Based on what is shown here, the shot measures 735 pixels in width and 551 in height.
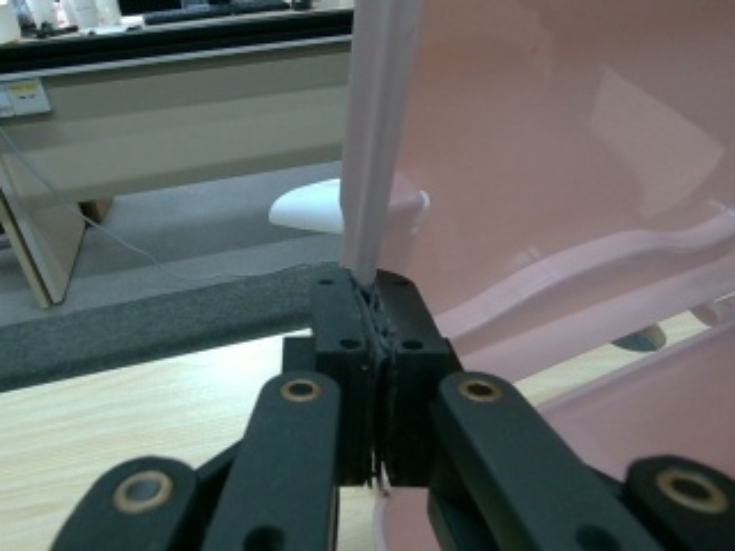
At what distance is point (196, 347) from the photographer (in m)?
1.308

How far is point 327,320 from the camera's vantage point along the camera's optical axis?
0.089 m

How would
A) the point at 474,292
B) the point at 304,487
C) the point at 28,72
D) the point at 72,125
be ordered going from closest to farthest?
the point at 304,487
the point at 474,292
the point at 28,72
the point at 72,125

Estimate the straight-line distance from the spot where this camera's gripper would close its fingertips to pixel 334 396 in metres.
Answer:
0.045

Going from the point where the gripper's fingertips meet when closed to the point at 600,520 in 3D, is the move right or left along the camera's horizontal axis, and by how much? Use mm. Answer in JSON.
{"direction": "right", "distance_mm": 24}

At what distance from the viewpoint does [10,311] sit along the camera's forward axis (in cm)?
145.1

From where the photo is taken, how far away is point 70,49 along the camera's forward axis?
2.496ft

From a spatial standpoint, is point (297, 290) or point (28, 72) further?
point (297, 290)

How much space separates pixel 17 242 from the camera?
132.8 centimetres

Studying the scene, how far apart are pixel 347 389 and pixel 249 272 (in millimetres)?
1579

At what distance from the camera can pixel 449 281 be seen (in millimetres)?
189

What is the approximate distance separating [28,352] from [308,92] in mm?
1070

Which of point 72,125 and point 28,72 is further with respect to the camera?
point 72,125

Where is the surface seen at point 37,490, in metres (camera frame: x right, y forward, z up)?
(-0.202, 0.284, -0.132)

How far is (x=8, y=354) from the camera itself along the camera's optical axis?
50.38 inches

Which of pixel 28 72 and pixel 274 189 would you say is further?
pixel 274 189

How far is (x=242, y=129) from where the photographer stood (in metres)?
1.387

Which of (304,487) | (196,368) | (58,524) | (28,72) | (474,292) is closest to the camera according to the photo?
(304,487)

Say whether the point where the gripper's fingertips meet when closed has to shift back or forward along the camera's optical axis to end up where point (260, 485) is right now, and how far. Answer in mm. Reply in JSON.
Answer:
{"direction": "back", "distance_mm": 60}

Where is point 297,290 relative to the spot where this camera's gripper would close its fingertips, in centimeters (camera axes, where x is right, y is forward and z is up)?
(-21.9, 141.6, -4.0)

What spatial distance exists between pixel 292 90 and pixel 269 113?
9.0 centimetres

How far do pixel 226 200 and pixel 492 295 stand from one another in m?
2.010

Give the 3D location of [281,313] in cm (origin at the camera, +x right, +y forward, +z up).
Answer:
(-25.2, 142.8, -11.0)

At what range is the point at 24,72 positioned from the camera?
75.4 cm

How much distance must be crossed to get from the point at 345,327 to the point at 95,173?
4.860 feet

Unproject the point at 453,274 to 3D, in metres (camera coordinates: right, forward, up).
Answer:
(0.031, 0.189, 0.000)

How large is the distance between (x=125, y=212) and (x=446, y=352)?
2184 millimetres
